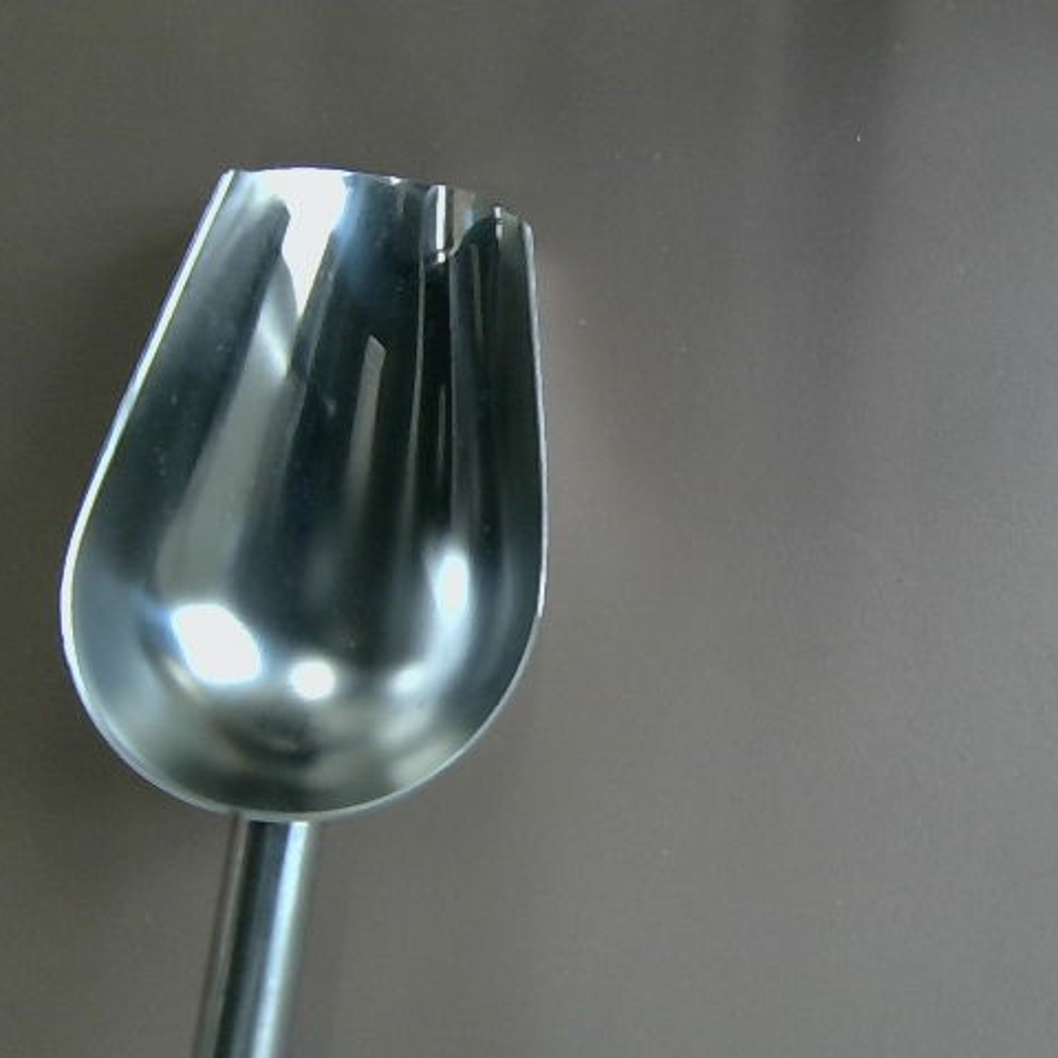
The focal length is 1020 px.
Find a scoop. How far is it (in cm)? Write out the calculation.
Position in the image: (305, 578)
Edge pixels: (76, 531), (512, 685)
Span in pixels = √((512 - 76)² + (685 - 531)²) = 462 px
Physical span ≈ 9.3 cm
Distance from the camera = focal length · physical span / span in pixels = 1020 · 9.3 / 462 = 20.5 cm
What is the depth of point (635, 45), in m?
0.249
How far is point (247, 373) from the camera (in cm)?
22.4
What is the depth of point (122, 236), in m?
0.244
